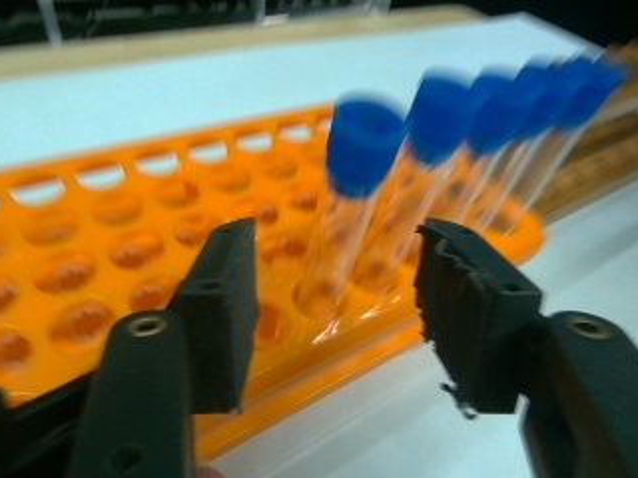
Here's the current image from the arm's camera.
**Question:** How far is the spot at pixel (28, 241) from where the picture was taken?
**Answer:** Looks like 140 millimetres.

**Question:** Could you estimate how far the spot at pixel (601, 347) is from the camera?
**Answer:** I'd say 63 millimetres.

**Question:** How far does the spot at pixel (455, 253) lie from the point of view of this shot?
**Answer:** It's 88 millimetres away.

